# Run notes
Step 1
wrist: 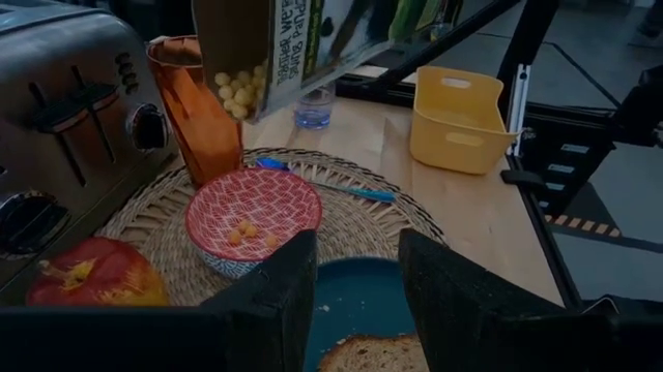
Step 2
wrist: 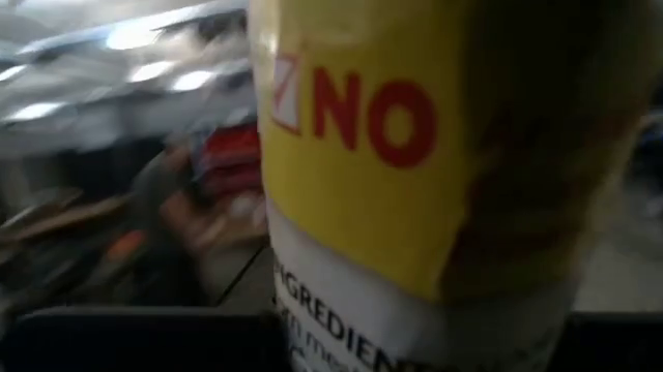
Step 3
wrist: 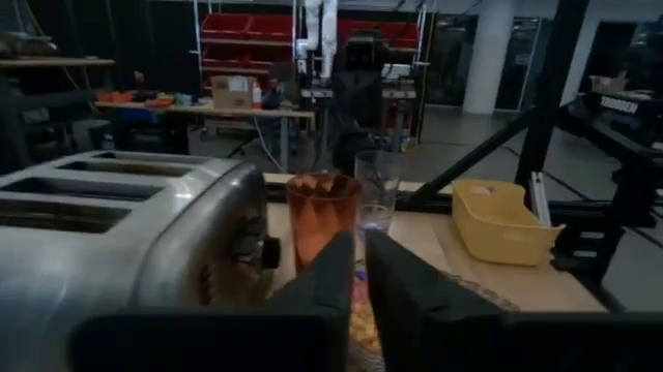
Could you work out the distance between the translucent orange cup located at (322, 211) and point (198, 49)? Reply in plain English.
The translucent orange cup located at (322, 211) and point (198, 49) sit about 481.7 cm from each other.
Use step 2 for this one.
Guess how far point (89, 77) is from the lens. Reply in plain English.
From the lens, point (89, 77) is about 211.7 cm away.
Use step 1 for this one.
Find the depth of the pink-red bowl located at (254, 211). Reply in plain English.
The camera sees the pink-red bowl located at (254, 211) at a depth of 31.5 cm.
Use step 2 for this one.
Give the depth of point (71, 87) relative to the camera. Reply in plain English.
The depth of point (71, 87) is 211.8 cm.
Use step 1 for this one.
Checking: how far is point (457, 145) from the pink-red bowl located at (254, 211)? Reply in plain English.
From point (457, 145) to the pink-red bowl located at (254, 211) it is 29.6 cm.
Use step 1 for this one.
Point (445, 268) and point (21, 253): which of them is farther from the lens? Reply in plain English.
Comparing how far point (445, 268) and point (21, 253) are from the camera, the farther is point (21, 253).
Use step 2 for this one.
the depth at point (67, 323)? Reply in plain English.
Point (67, 323) is at a depth of 3.6 cm.
